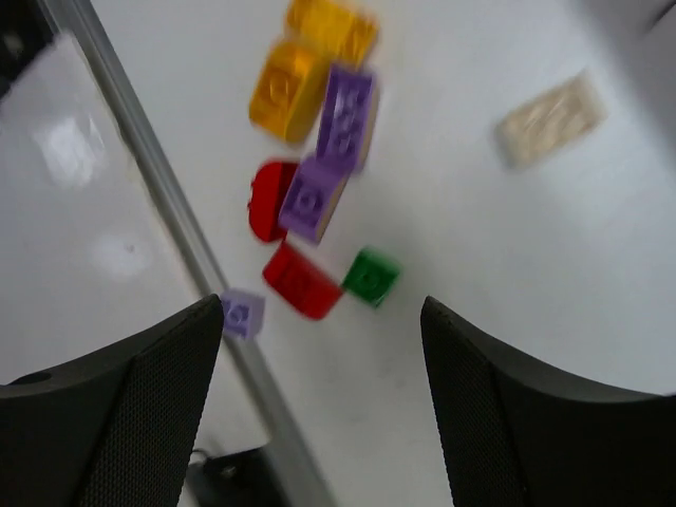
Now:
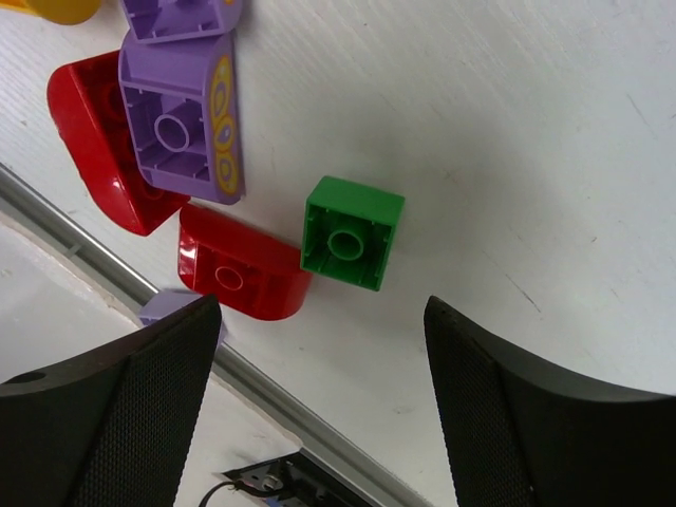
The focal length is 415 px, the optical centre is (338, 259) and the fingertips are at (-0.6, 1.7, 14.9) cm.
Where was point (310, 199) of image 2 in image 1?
[357, 253]
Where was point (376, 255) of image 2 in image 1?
[382, 289]
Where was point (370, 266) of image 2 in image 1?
[376, 295]
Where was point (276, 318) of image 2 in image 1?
[310, 319]
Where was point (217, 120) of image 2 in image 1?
[330, 204]
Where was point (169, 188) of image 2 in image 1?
[285, 226]
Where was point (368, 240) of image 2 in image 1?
[380, 281]
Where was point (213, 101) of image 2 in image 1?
[332, 196]
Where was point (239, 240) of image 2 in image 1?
[309, 265]
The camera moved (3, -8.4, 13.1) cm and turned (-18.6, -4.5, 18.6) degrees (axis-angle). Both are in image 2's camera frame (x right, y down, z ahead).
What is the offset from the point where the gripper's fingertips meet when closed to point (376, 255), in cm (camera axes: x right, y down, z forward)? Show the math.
Same point in image 1: (382, 289)
Lens distortion: small
Corrected for the turn = (382, 289) rotated by (18.6, 4.5, -18.6) degrees = (402, 132)
Disparity in y = 132 - 255 = -123 px
Pixels from centre = 132 - 259 = -127 px
Depth = (focal length * move down - pixels from centre * move ahead) / disparity = (415 * (-8.4) - (-127) * 13.1) / (-123) = (-3486 - (-1663.7)) / (-123) = -1822.3 / (-123) = 14.8 cm
Right of the camera = (x - centre x) * depth / focal length = (376 - 338) * 14.8 / 415 = 1.4 cm
Down from the camera = (y - centre y) * depth / focal length = (255 - 259) * 14.8 / 415 = -0.1 cm
From the fingertips = (right, down, depth) - fingertips = (1.4, -0.1, 14.8) - (-0.6, 1.7, 14.9) = (2.0, -1.8, -0.1) cm
Between the fingers? maybe
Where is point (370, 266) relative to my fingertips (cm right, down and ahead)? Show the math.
Same point in image 1: (376, 295)
Lens distortion: small
Corrected for the turn = (376, 295) rotated by (18.6, 4.5, -18.6) degrees = (398, 140)
Disparity in y = 140 - 266 = -126 px
Pixels from centre = 140 - 259 = -119 px
Depth = (focal length * move down - pixels from centre * move ahead) / disparity = (415 * (-8.4) - (-119) * 13.1) / (-126) = (-3486 - (-1558.9)) / (-126) = -1927.1 / (-126) = 15.3 cm
Right of the camera = (x - centre x) * depth / focal length = (370 - 338) * 15.3 / 415 = 1.2 cm
Down from the camera = (y - centre y) * depth / focal length = (266 - 259) * 15.3 / 415 = 0.3 cm
From the fingertips = (right, down, depth) - fingertips = (1.2, 0.3, 15.3) - (-0.6, 1.7, 14.9) = (1.8, -1.4, 0.4) cm
Between the fingers? maybe
